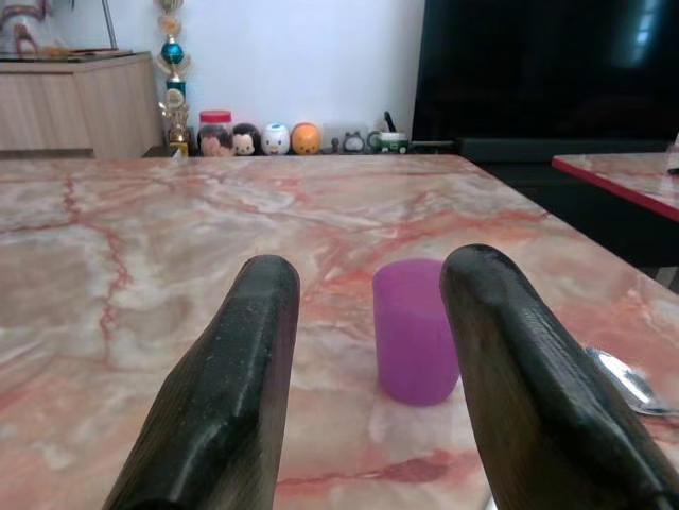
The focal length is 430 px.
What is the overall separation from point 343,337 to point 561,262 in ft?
0.941

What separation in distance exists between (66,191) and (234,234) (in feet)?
1.125

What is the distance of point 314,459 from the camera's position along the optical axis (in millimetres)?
254

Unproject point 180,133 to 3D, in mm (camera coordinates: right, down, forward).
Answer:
(-530, -399, 1411)

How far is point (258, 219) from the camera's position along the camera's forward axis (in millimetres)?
583

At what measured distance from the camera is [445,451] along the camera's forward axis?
26.1 centimetres

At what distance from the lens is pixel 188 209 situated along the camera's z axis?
24.14 inches

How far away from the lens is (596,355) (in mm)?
311

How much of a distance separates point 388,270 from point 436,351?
6.6cm

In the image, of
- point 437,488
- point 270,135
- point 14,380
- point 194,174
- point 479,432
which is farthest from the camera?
point 270,135

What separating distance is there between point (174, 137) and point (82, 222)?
0.932m

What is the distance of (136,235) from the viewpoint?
0.532m

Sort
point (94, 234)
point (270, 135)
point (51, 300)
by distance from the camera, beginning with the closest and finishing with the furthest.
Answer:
point (51, 300) < point (94, 234) < point (270, 135)

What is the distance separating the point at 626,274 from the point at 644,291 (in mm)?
36

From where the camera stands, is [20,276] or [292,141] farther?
[292,141]

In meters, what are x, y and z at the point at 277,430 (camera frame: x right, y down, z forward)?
(-0.011, 0.029, 0.070)

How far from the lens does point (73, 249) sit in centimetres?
49.7

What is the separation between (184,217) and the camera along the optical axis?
0.588 metres

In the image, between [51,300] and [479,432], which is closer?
[479,432]

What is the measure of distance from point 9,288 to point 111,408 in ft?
0.746

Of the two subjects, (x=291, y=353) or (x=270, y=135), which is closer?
(x=291, y=353)

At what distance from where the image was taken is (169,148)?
1299 mm

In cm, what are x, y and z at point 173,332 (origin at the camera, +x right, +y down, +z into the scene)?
(-14.1, 6.5, 35.9)
